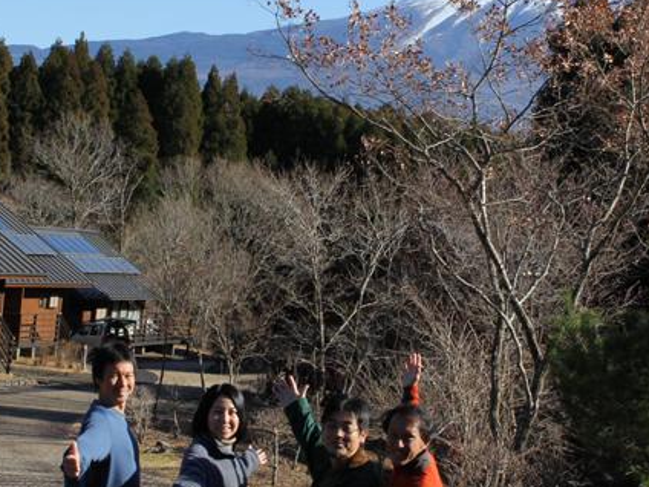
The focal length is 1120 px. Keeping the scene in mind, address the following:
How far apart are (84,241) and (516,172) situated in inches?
854

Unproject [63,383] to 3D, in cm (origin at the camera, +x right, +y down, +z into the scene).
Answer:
(-628, 337, 2691)

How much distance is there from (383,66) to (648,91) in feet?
9.44

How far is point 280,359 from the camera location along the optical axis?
24.7 metres

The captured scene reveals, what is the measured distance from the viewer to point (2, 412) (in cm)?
2042

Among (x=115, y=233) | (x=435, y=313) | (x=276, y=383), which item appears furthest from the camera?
(x=115, y=233)

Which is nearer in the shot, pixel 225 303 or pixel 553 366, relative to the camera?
pixel 553 366

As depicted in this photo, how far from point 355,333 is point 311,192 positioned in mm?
8511

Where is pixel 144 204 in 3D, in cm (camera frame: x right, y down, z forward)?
(-704, -153, 4369)

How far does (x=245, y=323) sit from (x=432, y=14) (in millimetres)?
7876

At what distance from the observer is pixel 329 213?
2784cm

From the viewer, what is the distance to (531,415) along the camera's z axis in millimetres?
11355

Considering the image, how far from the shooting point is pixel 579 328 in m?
10.8

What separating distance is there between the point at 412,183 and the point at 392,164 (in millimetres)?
5693

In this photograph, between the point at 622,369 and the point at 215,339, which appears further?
the point at 215,339

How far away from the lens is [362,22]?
1134 centimetres

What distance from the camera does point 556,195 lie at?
50.5 ft

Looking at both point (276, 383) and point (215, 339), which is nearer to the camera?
point (276, 383)

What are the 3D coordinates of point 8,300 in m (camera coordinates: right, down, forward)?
(-8.77, 1.59, 30.95)

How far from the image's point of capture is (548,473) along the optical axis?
42.2 feet

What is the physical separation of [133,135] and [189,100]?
9.44 feet

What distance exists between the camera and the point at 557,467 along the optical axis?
13303 millimetres

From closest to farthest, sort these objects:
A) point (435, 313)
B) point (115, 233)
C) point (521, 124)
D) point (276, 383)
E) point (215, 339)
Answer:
point (276, 383), point (521, 124), point (435, 313), point (215, 339), point (115, 233)
